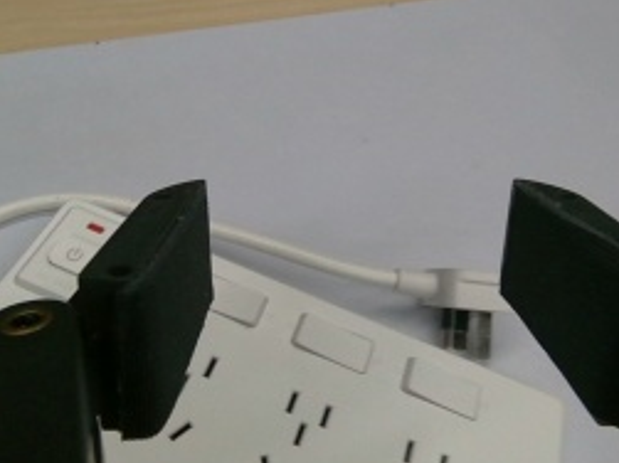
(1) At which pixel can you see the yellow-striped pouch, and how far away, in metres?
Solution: No yellow-striped pouch in view, so I can't say.
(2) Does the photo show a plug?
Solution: yes
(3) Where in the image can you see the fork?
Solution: This photo doesn't show any fork.
